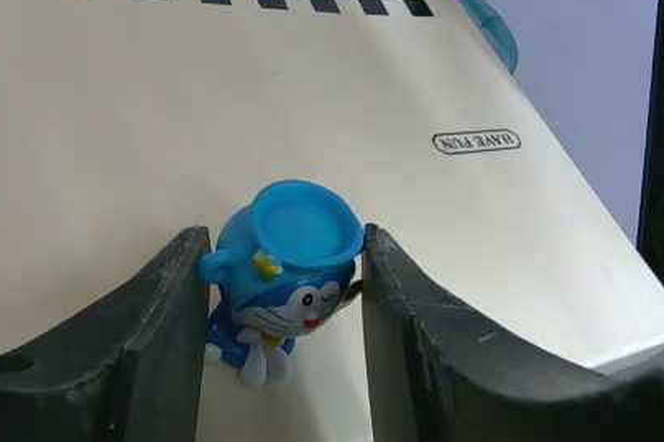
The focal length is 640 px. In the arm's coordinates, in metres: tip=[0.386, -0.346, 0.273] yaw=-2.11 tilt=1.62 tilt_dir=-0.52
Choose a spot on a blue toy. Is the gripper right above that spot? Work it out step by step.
Blue toy: at (280, 267)
Going straight down, the gripper lands at: (283, 244)
Gap right in the picture ≈ -0.009 m
Gap up in the picture ≈ -0.020 m
Picture right, in the arm's axes = (cos(yaw), sin(yaw)) = (cos(-2.11), sin(-2.11)) = (-0.513, -0.858)
Picture up, in the arm's axes = (-sin(yaw), cos(yaw)) = (0.858, -0.513)
Move = gap right × picture right + gap up × picture up = -0.009 × (-0.513, -0.858) + (-0.020) × (0.858, -0.513) = (-0.013, 0.018) m
New position = tip + move = (0.386, -0.346) + (-0.013, 0.018) = (0.373, -0.328) m
Length of the move = √((-0.013)² + 0.018²) = 0.022 m
Lined up (within 0.02 m)? 0.022 ≥ 0.02, so no
